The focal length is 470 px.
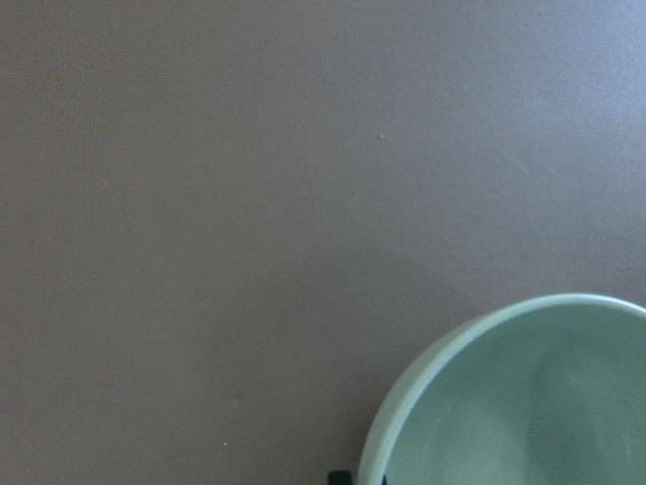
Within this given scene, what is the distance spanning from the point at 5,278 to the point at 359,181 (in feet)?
0.42

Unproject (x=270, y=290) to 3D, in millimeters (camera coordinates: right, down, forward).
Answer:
(-19, 18, 174)

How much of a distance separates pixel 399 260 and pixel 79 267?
0.381ft

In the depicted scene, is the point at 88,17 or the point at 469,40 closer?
the point at 88,17

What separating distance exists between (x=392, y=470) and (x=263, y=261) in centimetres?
9.2

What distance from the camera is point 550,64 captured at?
0.22m

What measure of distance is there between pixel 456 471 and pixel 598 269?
11.2cm

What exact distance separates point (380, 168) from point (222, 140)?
0.06 metres

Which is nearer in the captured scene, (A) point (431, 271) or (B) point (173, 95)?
(B) point (173, 95)

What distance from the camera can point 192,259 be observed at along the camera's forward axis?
168 mm

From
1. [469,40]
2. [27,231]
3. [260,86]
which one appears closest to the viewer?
[27,231]

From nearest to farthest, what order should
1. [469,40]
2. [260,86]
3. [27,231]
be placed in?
[27,231]
[260,86]
[469,40]

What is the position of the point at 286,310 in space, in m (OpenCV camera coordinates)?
(-0.014, 0.025, 0.175)

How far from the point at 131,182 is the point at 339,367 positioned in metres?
0.10

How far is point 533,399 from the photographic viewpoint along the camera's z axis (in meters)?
0.18

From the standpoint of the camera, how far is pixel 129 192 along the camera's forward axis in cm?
16.4

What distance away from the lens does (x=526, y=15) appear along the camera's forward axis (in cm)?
21.9

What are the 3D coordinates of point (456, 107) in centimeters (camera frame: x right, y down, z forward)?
(5.8, -5.8, 20.4)

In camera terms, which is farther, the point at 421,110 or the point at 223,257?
the point at 421,110

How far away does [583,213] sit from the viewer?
0.711 feet

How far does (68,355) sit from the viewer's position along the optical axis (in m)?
0.15

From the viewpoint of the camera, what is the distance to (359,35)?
0.19 metres

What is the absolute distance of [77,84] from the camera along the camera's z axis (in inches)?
6.41
